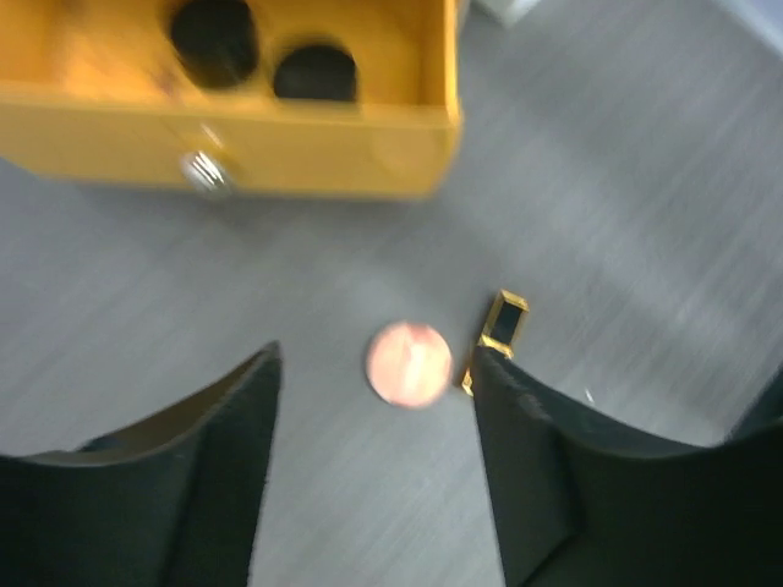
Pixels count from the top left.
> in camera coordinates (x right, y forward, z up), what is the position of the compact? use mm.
(11, 333, -47)
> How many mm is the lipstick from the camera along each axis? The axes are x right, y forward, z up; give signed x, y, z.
(75, 335, -16)
